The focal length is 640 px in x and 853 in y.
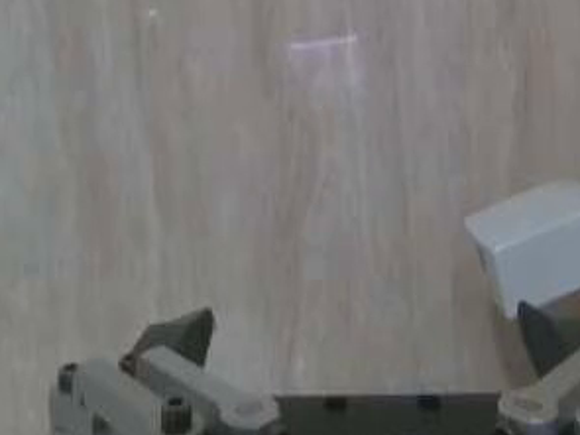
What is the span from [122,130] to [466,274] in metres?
0.292

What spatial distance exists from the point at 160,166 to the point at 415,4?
23.1 cm

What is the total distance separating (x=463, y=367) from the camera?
513 mm

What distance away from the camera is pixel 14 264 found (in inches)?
21.00

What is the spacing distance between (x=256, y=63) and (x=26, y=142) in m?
0.191

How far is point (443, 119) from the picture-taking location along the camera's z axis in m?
0.512

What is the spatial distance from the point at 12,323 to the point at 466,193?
14.67 inches

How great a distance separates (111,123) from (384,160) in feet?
0.731

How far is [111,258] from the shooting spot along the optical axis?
529mm

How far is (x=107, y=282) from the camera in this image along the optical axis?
0.530m

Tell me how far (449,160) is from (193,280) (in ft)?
0.718

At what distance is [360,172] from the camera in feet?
1.695

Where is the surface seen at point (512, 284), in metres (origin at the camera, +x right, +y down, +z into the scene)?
(0.142, 0.031, 0.397)

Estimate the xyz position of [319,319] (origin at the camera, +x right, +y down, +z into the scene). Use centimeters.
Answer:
(2.6, 6.0, 52.0)

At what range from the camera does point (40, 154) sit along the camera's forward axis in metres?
0.530

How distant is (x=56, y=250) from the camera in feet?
1.744

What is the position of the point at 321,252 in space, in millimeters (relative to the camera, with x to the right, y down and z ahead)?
(27, 20, 519)

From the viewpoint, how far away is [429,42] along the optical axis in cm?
51.2
